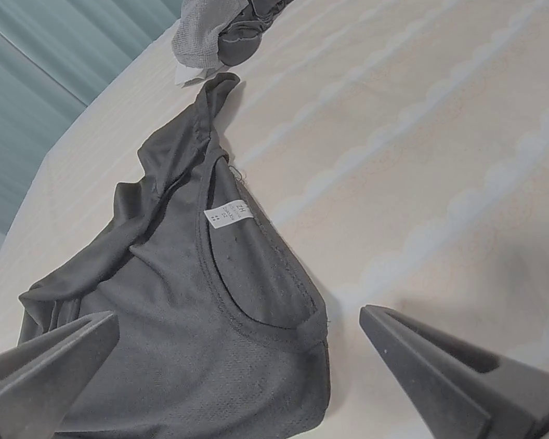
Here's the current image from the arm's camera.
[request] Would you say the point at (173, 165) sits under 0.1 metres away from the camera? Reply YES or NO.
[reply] NO
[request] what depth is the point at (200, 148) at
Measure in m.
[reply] The point at (200, 148) sits 0.260 metres from the camera.
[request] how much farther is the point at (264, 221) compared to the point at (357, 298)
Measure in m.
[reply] Measured from the camera, the point at (264, 221) sits behind the point at (357, 298) by 0.053 metres.
